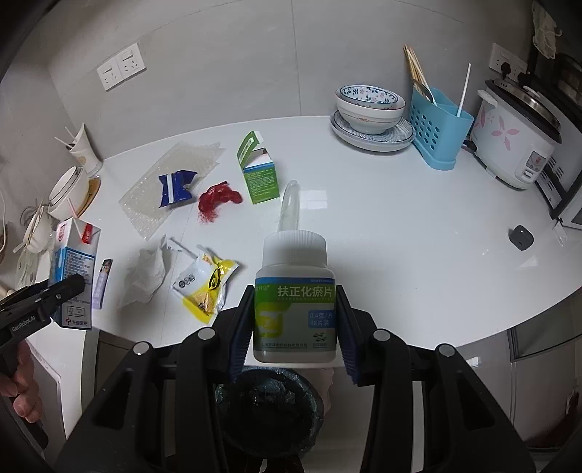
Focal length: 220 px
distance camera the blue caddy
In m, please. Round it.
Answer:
approximately 0.33 m
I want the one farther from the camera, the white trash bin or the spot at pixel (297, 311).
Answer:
I can't answer that: there isn't a white trash bin in the photo.
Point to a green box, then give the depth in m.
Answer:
(260, 178), 0.32 m
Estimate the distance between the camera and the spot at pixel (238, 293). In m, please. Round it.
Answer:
approximately 0.28 m
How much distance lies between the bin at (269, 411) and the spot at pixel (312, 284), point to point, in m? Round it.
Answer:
approximately 0.75 m
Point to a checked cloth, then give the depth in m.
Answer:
No checked cloth in view, so I can't say.
